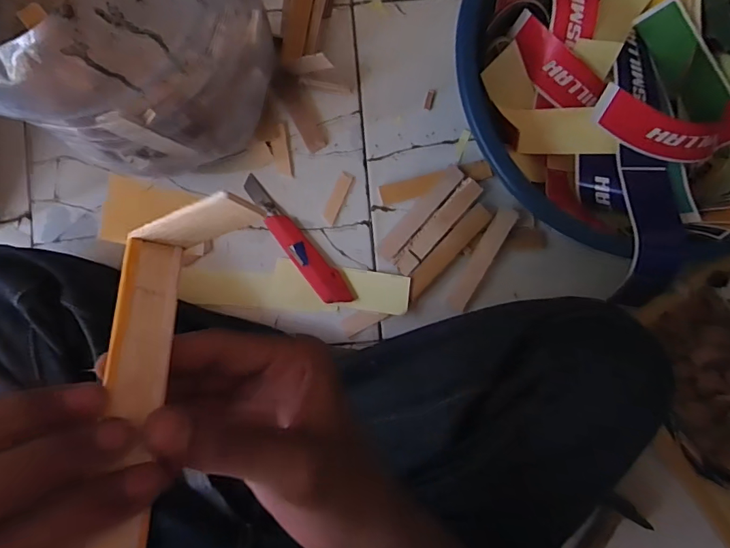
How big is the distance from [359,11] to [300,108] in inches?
5.28

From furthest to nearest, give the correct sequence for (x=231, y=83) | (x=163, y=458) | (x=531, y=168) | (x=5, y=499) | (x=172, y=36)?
(x=531, y=168) → (x=231, y=83) → (x=172, y=36) → (x=163, y=458) → (x=5, y=499)

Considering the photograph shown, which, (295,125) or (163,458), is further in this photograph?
(295,125)

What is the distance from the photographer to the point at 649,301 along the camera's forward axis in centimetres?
41.6

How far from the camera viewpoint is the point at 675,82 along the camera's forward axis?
0.43 metres

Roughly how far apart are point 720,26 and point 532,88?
0.19 meters

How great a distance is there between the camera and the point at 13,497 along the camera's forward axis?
13.5 cm

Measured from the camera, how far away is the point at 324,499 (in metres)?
0.18

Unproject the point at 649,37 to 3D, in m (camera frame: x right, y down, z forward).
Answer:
(0.275, -0.228, 0.439)

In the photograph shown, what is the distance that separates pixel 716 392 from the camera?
0.49 m

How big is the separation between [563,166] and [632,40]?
0.14m

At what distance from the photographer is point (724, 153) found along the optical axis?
0.48 meters

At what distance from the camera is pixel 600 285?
0.43 meters

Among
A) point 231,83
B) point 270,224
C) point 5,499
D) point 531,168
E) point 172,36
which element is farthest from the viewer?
point 270,224

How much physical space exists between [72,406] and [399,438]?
266mm

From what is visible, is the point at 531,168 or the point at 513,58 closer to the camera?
the point at 513,58

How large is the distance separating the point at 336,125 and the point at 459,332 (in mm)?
294

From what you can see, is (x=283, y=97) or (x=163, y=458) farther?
(x=283, y=97)

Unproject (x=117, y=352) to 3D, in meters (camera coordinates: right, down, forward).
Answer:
(-0.094, 0.030, 0.173)

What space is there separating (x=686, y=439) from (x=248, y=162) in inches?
22.51

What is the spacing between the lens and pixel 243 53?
40.4 centimetres

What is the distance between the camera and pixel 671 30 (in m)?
0.42

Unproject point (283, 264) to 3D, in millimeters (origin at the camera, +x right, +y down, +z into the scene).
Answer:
(-94, -11, 523)
